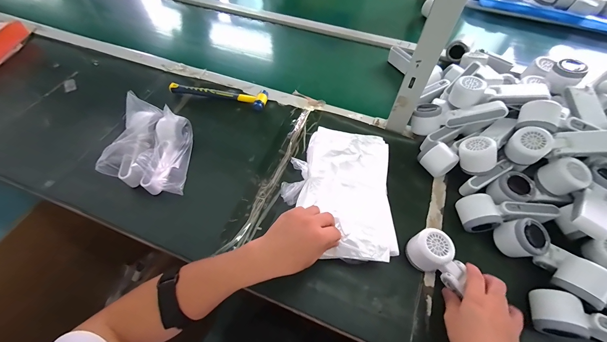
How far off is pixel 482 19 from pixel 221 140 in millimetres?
986

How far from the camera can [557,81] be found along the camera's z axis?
1.769 feet

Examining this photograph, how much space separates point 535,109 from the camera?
1.585 ft

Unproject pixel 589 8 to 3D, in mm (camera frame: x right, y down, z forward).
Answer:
(897, -509, 820)

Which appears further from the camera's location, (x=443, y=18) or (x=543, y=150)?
(x=543, y=150)

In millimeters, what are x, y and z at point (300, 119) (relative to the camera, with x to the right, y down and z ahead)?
(-7, -119, 612)

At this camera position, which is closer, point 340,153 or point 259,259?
point 259,259

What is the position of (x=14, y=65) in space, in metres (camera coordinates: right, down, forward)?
(-0.816, -0.298, 0.738)

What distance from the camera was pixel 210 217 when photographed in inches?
25.51

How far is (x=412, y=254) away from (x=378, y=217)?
8.1 centimetres

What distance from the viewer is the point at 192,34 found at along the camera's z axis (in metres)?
1.777

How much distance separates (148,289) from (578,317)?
597mm

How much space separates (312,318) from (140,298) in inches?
9.76

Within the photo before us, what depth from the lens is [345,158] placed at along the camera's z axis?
490 mm

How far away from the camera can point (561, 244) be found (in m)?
0.464

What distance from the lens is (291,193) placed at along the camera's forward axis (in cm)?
47.7

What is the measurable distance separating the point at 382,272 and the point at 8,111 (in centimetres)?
91.2

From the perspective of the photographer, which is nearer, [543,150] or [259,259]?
[259,259]

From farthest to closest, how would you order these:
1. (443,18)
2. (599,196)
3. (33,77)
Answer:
1. (33,77)
2. (599,196)
3. (443,18)

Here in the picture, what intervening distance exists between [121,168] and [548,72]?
88.7cm

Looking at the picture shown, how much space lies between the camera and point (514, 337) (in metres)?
0.335

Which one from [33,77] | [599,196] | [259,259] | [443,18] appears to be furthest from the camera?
[33,77]

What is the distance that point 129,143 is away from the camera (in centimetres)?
50.3
